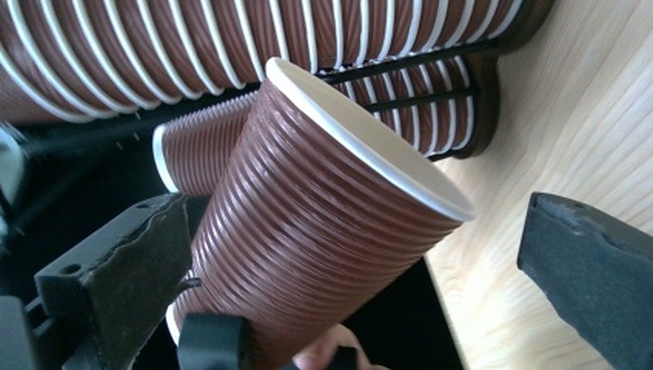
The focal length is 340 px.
Camera distance of the cup @ [308, 224]?
Answer: About 0.099 meters.
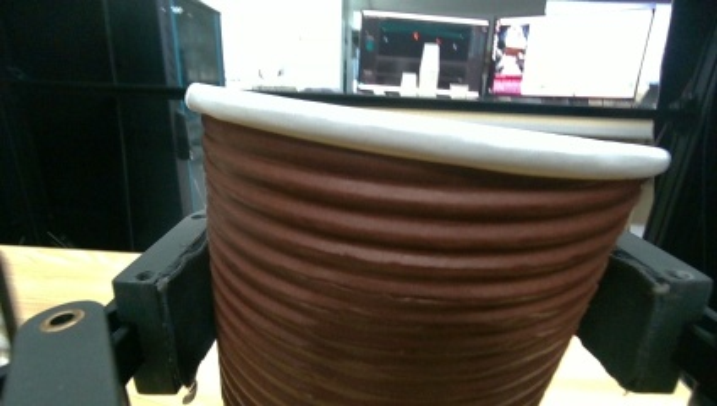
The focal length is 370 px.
Camera distance of the point at [491, 110]?
Answer: About 1.048 meters.
